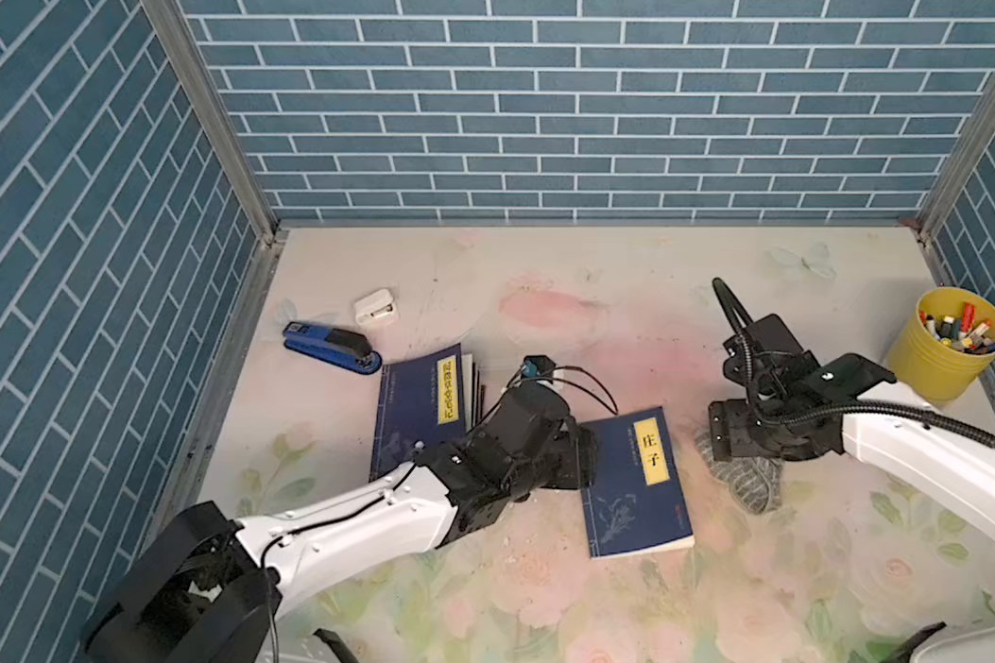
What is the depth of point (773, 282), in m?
1.171
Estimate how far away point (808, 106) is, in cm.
108.1
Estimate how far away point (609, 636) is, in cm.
81.1
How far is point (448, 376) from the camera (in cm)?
94.5
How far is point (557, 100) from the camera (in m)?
1.078
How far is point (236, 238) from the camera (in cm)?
119.2
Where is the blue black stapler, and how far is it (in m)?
(349, 348), 1.020 m
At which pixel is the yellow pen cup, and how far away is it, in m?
(921, 364), 0.916 m
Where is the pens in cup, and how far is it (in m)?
(962, 333), 0.959 m
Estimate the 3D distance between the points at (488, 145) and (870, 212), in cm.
69.9
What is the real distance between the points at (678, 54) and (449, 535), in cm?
73.7
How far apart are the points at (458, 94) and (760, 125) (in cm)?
47.8
